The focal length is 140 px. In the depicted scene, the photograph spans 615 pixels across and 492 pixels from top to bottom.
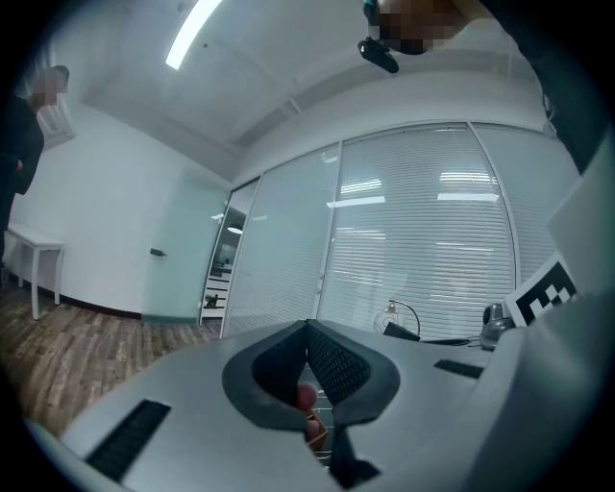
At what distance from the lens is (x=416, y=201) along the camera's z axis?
0.723m

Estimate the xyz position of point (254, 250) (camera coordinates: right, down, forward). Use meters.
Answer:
(-0.544, 0.036, 1.415)

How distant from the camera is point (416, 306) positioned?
0.600 meters

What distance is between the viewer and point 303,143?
145.2 cm

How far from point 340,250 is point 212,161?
8.941 ft

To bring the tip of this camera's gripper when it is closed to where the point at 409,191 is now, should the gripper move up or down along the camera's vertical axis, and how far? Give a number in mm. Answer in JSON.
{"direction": "up", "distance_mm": 394}

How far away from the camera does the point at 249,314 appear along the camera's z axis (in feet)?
4.006

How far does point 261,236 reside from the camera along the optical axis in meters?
1.398

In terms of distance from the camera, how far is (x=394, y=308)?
0.524 meters

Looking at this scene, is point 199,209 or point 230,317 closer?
point 230,317

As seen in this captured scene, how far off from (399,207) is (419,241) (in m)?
0.241

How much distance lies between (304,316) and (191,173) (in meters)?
2.628

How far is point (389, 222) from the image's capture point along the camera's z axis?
0.787m

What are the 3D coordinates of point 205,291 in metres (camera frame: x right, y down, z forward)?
(-1.716, 0.752, 2.070)

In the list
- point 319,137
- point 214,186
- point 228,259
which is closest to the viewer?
point 319,137

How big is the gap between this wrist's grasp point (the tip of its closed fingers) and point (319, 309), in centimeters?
84.7

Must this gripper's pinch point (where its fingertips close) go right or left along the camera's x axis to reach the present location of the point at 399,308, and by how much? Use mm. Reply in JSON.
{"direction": "right", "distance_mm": 461}

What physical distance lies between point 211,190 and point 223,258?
4.288 ft

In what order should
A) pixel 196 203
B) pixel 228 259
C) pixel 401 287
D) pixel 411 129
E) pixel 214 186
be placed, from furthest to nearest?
pixel 228 259, pixel 214 186, pixel 196 203, pixel 411 129, pixel 401 287

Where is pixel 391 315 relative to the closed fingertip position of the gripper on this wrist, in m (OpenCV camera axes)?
(0.325, 0.222, 0.389)

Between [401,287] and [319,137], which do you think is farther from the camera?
[319,137]

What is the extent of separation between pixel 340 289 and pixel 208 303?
274.7 centimetres

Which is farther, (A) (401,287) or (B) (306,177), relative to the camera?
(B) (306,177)

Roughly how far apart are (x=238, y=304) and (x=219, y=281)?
5.319ft

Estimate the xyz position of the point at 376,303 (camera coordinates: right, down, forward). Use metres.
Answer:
(0.371, 0.307, 0.715)

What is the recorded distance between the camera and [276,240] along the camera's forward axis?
126.4 cm

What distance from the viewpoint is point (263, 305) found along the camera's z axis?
3.766ft
